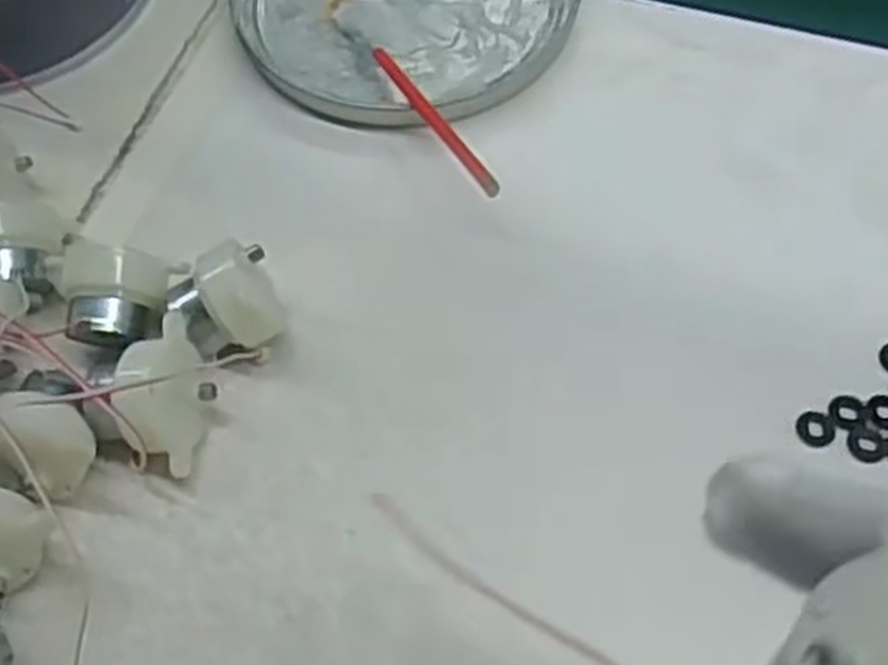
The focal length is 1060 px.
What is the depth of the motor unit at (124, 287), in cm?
32.4
